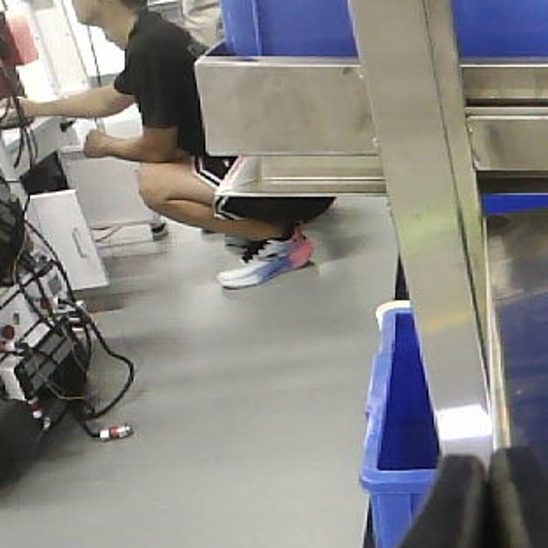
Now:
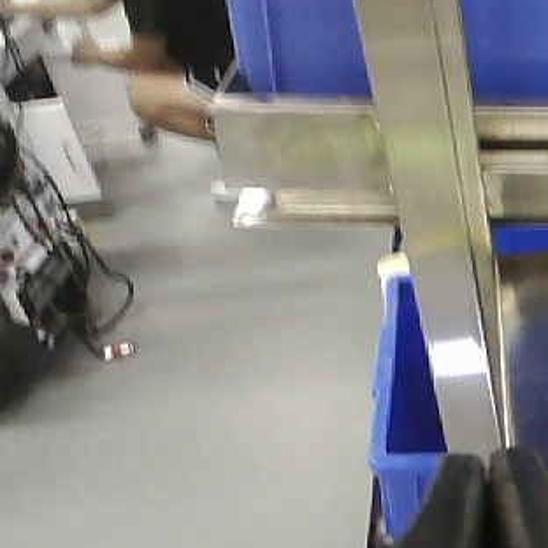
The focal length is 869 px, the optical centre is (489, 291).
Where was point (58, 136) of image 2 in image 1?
[69, 222]
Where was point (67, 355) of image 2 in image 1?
[63, 439]
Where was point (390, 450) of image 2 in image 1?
[383, 468]
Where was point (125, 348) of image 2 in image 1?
[123, 430]
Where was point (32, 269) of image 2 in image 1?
[32, 345]
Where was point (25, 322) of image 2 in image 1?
[22, 401]
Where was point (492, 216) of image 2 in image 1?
[479, 170]
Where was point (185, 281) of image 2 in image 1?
[187, 363]
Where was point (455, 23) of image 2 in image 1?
out of view
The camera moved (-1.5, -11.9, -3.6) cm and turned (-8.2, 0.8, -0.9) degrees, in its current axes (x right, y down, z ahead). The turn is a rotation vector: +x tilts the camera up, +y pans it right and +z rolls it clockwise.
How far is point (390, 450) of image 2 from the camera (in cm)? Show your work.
Match in image 1: (383, 468)
Lens distortion: small
Without the rotation = (383, 468) rotated by (8.2, -0.8, 0.9) degrees = (371, 340)
Parallax in y = 340 - 450 = -110 px
Pixels from centre = 340 - 291 = 49 px
Depth = (focal length * move down - pixels from centre * move ahead) / parallax = (869 * (-11.9) - 49 * (-3.6)) / (-110) = (-10341.1 - (-176.4)) / (-110) = -10164.7 / (-110) = 92.4 cm
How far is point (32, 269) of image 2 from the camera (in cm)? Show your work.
Match in image 1: (32, 345)
Lens distortion: small
Without the rotation = (32, 345) rotated by (8.2, -0.8, 0.9) degrees = (16, 213)
Parallax in y = 213 - 269 = -56 px
Pixels from centre = 213 - 291 = -78 px
Depth = (focal length * move down - pixels from centre * move ahead) / parallax = (869 * (-11.9) - (-78) * (-3.6)) / (-56) = (-10341.1 - 280.8) / (-56) = -10621.9 / (-56) = 189.7 cm
